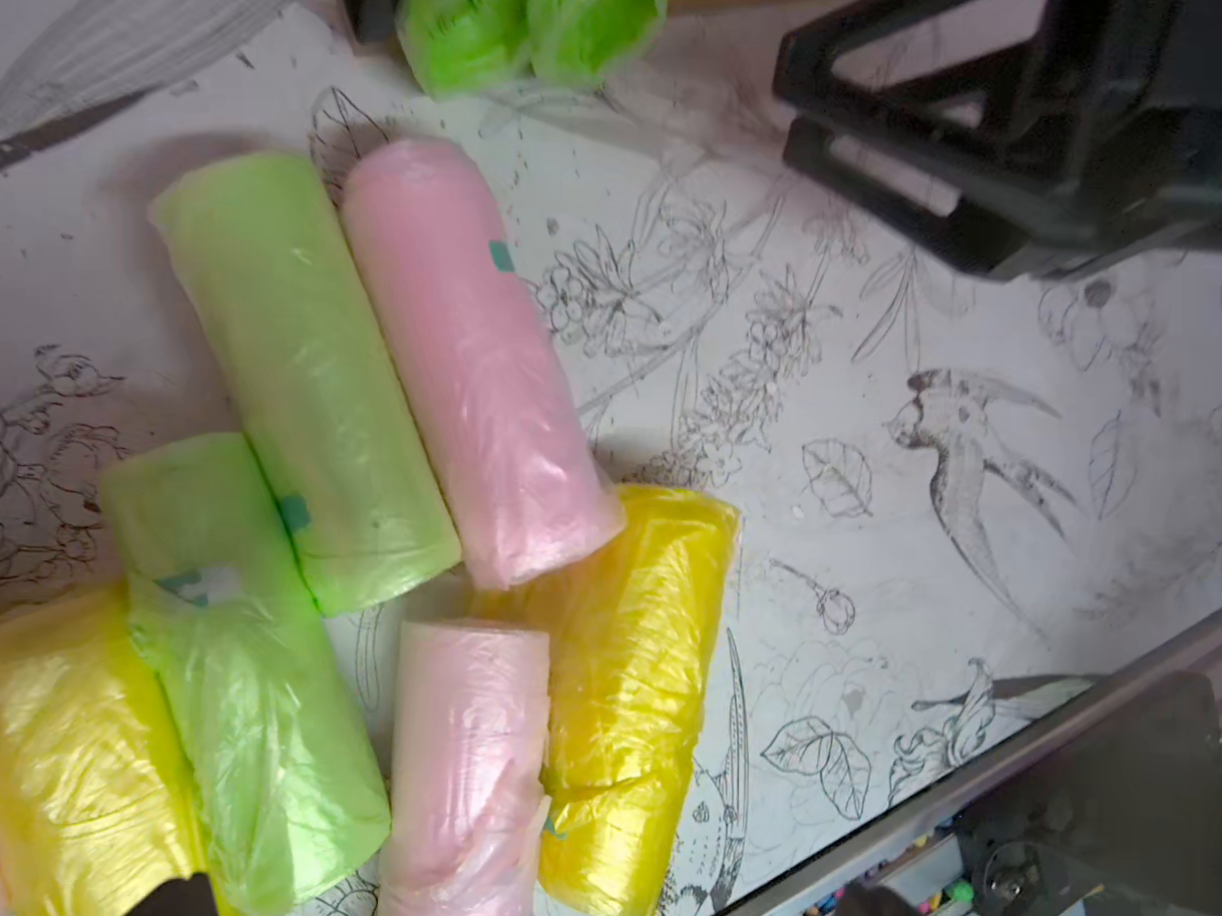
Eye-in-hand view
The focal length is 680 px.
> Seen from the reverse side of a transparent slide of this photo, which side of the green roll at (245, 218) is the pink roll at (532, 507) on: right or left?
left
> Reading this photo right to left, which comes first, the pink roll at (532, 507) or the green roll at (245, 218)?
the pink roll
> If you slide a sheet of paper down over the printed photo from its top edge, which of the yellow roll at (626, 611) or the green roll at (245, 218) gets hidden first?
the green roll
